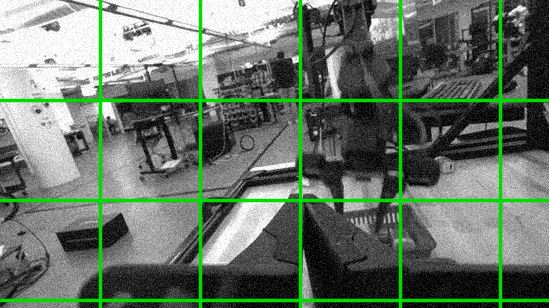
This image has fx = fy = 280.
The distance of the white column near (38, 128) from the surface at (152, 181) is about 216 centimetres.
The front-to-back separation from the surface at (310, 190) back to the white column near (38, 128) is 367 centimetres.
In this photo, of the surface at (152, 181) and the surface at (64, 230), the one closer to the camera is the surface at (64, 230).
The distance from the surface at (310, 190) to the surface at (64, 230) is 291 centimetres.
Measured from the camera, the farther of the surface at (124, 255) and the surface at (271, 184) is the surface at (124, 255).
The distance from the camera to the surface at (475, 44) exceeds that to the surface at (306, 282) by 390 centimetres.
